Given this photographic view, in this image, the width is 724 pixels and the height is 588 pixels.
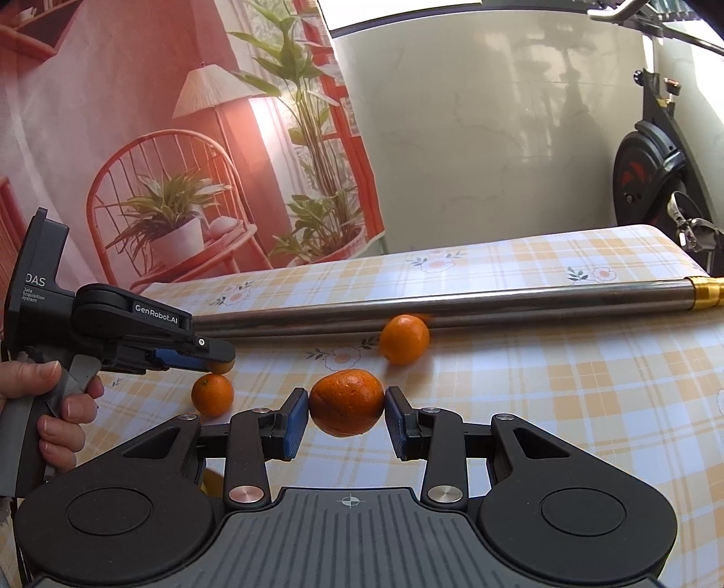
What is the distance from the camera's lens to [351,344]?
0.978 ft

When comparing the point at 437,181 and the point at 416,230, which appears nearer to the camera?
the point at 437,181

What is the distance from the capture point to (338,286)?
0.40 meters

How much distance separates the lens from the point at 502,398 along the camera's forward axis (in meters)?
0.20

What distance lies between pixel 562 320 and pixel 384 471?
186 mm

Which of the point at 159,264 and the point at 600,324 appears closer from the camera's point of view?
the point at 600,324

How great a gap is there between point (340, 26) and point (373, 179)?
0.72 metres

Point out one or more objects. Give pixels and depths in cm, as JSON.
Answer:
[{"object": "orange", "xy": [346, 403], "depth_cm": 13.3}]

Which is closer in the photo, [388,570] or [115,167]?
[388,570]

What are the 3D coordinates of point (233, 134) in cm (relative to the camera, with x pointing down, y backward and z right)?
(-47.9, -76.2, -29.7)

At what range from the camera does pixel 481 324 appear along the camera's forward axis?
25.9cm

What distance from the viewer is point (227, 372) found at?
0.31 m

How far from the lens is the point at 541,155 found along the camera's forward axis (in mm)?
1035

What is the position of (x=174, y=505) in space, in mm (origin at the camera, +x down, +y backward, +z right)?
(34, -49, -31)

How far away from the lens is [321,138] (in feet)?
3.13

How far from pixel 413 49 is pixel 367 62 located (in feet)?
0.58

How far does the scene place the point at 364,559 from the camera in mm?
41

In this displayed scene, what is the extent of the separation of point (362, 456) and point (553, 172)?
1337 millimetres
